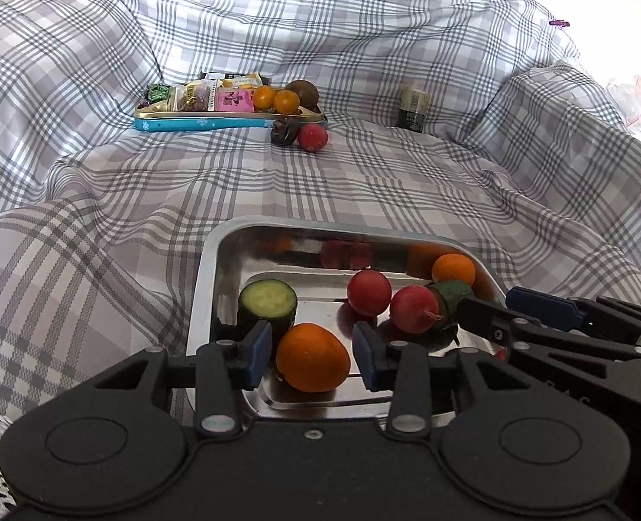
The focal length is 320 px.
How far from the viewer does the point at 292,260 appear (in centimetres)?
26.4

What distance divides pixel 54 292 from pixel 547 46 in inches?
38.26

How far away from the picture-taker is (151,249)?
221 mm

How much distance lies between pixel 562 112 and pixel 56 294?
24.76 inches

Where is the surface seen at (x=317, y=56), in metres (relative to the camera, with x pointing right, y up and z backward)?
(-0.004, 0.407, -0.554)

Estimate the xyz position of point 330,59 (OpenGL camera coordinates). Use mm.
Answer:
(21, 407, -561)

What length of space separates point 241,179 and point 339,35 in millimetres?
397

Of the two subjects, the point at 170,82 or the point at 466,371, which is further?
the point at 170,82

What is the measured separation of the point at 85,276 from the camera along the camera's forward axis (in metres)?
0.12

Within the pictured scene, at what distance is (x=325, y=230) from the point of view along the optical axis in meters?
0.26

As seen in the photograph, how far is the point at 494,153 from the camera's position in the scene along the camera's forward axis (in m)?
0.56

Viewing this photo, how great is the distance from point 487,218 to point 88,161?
19.46 inches

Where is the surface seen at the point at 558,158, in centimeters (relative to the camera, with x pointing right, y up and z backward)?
(38.3, 16.1, -39.5)

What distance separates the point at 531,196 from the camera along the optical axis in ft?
1.51

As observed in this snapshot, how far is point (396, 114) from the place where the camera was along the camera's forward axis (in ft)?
2.04

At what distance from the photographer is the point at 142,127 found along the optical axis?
399 millimetres

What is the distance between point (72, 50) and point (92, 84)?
0.07 meters

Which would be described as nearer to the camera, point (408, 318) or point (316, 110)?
point (408, 318)

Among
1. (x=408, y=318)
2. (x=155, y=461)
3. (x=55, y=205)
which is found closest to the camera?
(x=155, y=461)

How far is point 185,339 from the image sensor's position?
7.19 inches

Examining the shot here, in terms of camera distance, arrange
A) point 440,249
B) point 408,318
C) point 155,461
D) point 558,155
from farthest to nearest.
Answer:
1. point 558,155
2. point 440,249
3. point 408,318
4. point 155,461

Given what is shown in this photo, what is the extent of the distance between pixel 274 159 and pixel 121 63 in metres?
0.36

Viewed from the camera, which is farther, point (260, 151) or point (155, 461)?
point (260, 151)
